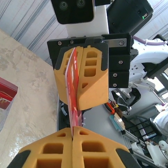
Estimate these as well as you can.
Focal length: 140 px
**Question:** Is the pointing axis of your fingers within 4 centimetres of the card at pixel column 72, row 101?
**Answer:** Yep

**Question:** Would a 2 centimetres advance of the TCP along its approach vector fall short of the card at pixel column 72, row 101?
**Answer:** Nope

